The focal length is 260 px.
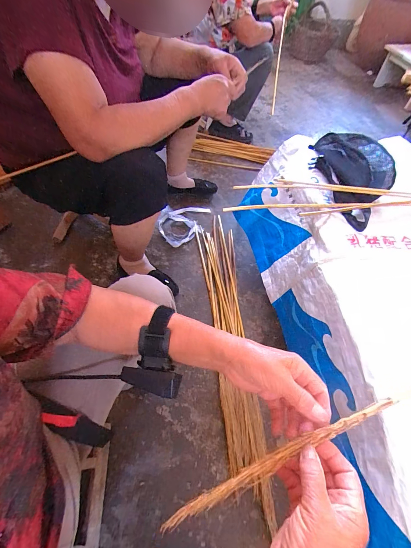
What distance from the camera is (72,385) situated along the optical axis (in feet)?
1.26

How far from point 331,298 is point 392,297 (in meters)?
0.12

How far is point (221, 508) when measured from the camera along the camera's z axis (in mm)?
569

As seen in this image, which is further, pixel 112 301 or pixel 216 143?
pixel 216 143

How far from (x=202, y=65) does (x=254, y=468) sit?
85.3cm

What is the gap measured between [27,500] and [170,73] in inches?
36.87

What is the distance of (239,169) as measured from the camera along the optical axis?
1264mm

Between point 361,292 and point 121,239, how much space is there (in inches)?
21.99

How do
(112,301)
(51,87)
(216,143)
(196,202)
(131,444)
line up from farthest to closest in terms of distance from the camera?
(216,143)
(196,202)
(131,444)
(51,87)
(112,301)

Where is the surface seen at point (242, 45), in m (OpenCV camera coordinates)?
(0.167, -1.044, 1.187)

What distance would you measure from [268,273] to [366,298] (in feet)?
0.88

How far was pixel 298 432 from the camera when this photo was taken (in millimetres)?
278

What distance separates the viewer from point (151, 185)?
602 millimetres

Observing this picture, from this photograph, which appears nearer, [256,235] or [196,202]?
[256,235]

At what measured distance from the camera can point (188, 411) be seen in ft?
2.17

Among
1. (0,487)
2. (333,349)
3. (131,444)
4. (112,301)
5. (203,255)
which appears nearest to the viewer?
(0,487)

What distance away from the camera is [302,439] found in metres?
0.27

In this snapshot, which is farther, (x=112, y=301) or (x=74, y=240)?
(x=74, y=240)

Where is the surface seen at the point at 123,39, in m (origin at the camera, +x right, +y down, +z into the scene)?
(-0.182, -0.522, 0.576)

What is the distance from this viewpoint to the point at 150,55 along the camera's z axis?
72.9 centimetres

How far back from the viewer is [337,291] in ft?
1.76

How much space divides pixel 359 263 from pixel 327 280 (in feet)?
0.25

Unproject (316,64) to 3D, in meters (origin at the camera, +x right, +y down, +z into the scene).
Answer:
(0.858, -1.613, 2.002)
